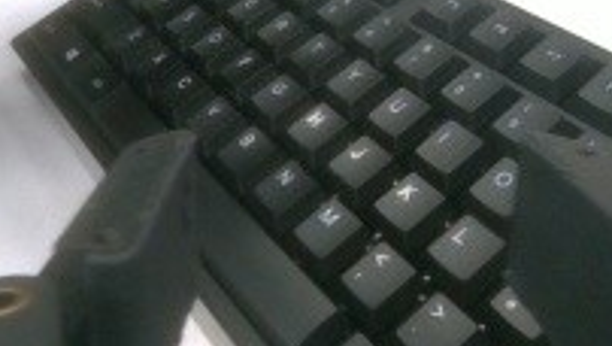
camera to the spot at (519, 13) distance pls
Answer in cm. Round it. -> around 20 centimeters
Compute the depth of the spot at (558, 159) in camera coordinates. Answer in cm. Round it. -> around 8 centimeters
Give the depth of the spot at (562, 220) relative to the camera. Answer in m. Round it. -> around 0.08 meters
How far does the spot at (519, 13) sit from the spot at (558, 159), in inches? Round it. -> around 5 inches
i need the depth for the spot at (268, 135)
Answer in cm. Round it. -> around 20 centimeters
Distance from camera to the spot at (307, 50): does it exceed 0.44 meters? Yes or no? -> no
